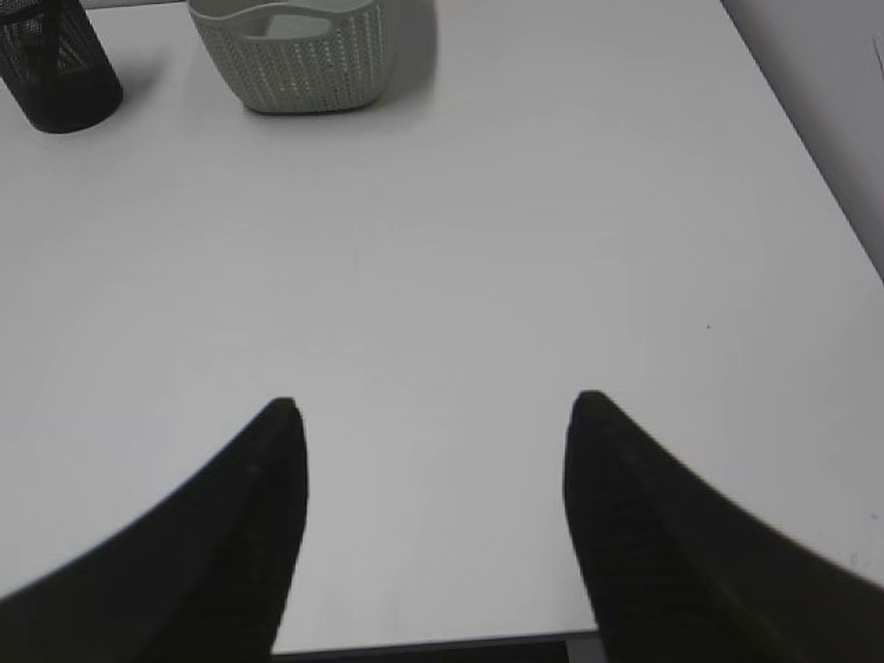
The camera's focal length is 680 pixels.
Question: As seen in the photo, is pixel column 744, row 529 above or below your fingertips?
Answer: In the photo, pixel column 744, row 529 is below the fingertips.

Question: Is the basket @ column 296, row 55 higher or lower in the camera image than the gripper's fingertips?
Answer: The basket @ column 296, row 55 is higher in the camera image.

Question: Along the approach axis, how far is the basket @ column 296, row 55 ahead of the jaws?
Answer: 42 centimeters or so.

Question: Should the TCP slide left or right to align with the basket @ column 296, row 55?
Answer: Pretty sure it's left.

